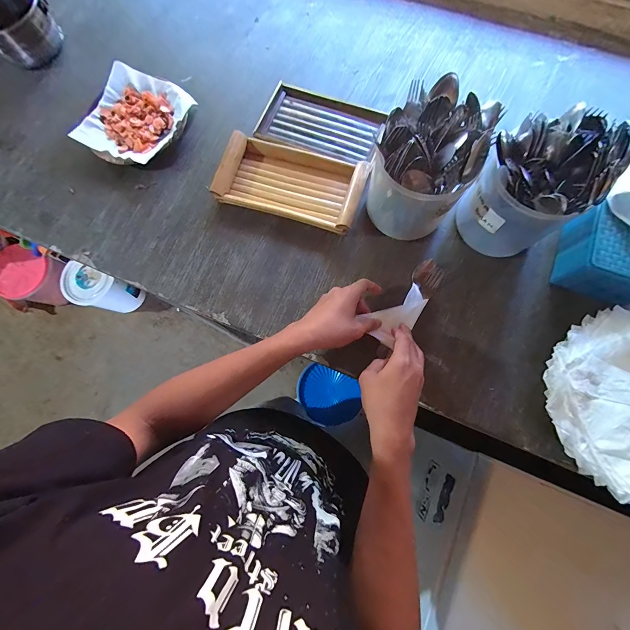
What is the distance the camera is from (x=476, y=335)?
0.478m

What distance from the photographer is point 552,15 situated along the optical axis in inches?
23.64

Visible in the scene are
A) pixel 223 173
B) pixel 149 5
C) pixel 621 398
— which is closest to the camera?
pixel 621 398

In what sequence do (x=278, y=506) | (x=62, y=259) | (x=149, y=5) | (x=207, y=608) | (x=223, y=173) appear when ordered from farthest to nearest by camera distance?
1. (x=62, y=259)
2. (x=149, y=5)
3. (x=223, y=173)
4. (x=278, y=506)
5. (x=207, y=608)

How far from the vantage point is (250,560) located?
234 millimetres

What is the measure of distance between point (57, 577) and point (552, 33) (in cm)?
105.4

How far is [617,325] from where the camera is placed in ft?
1.409

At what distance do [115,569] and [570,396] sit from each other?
515 millimetres

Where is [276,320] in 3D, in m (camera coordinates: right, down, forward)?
(-0.064, 0.008, 0.499)

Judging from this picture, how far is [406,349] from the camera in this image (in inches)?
15.84

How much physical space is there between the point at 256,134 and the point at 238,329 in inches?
14.14

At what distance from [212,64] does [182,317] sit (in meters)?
1.103

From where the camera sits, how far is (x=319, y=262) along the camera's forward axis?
0.517 meters

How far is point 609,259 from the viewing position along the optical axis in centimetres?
41.6

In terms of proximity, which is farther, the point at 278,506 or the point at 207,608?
the point at 278,506

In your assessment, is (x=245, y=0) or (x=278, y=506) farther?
(x=245, y=0)

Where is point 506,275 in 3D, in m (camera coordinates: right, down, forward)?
(0.315, -0.066, 0.499)

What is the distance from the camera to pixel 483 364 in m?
0.469

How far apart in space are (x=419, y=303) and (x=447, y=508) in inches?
16.92

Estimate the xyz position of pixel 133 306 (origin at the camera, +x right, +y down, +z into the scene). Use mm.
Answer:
(-898, -44, 1505)

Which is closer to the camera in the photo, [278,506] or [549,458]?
[278,506]

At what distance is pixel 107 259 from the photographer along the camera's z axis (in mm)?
542

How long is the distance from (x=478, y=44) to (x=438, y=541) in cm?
97.6
